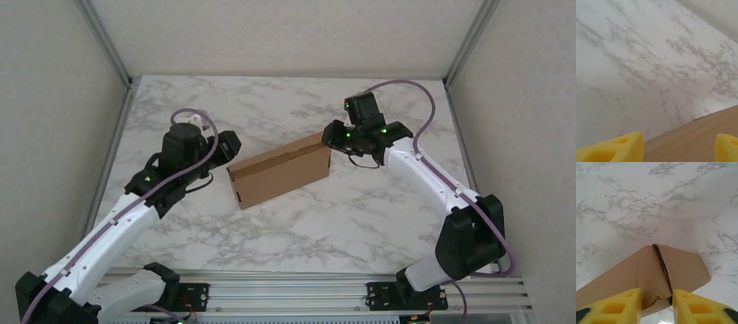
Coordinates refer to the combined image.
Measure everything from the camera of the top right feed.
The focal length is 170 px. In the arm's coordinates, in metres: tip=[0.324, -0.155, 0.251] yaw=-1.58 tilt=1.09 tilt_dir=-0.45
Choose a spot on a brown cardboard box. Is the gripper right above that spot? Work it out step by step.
Brown cardboard box: pixel (714, 129)
Where the gripper would land: (585, 154)
Offset right in the image ≈ 0.117 m
Offset up in the image ≈ 0.032 m
Image right, in the arm's axes = (cos(yaw), sin(yaw)) = (cos(-1.58), sin(-1.58)) = (-0.009, -1.000)
Image up, in the arm's axes = (-sin(yaw), cos(yaw)) = (1.000, -0.009)
Move = offset right × image right + offset up × image up = 0.117 × (-0.009, -1.000) + 0.032 × (1.000, -0.009) = (0.031, -0.117) m
New position = tip + move = (0.324, -0.155) + (0.031, -0.117) = (0.355, -0.272) m
Distance to move = √(0.031² + (-0.117)²) = 0.121 m
Lined up (within 0.02 m)? 0.121 ≥ 0.02, so no
